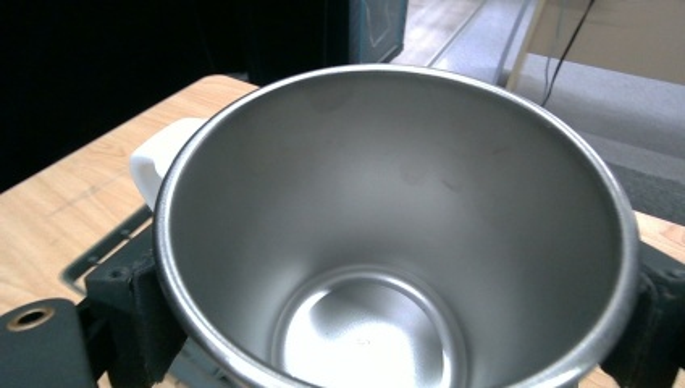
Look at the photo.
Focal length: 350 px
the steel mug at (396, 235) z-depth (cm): 12
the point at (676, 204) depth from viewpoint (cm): 125
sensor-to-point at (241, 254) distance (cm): 9
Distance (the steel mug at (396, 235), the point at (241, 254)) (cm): 5
